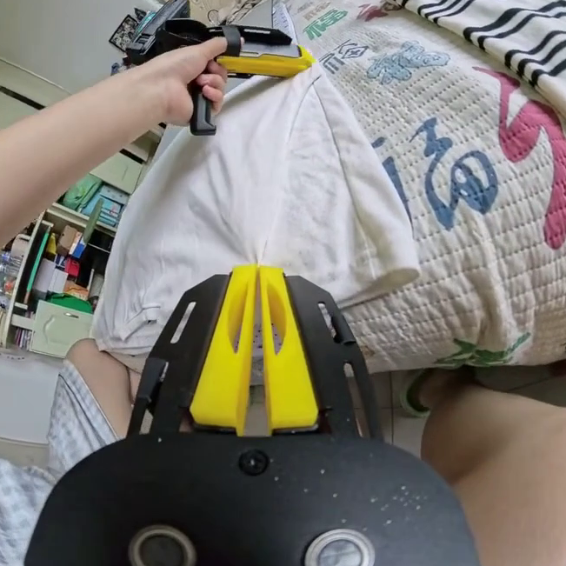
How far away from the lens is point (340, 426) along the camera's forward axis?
0.06m

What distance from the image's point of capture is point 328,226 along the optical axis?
17.9 cm

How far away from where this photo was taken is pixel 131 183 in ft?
7.25

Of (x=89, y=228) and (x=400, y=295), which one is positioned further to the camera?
(x=89, y=228)

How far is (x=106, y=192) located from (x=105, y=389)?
248.2 cm

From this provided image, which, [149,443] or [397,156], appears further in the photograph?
[397,156]

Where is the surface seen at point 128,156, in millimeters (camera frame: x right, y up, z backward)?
(-1727, 1426, -2209)

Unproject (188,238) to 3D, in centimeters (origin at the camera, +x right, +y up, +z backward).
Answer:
(-11.5, 5.4, -28.1)

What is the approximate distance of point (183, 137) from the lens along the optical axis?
379mm

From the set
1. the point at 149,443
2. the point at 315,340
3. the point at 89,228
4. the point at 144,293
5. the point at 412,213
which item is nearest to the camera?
the point at 149,443

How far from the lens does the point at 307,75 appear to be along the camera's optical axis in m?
0.26

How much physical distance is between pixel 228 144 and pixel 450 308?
0.32 metres

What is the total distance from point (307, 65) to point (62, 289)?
2.57 m

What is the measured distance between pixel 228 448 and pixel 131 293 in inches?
14.98

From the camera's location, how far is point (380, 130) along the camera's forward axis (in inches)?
7.49

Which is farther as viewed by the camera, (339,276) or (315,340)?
(339,276)

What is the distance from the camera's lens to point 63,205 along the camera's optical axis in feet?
5.45

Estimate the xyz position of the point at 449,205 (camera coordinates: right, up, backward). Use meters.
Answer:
(0.113, 0.051, -0.141)

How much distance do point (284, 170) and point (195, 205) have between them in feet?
0.45

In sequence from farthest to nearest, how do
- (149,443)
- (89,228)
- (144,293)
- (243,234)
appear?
(89,228) > (144,293) > (243,234) > (149,443)

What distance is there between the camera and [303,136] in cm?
23.0

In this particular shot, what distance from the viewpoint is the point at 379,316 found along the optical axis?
0.17m

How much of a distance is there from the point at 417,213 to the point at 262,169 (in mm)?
159
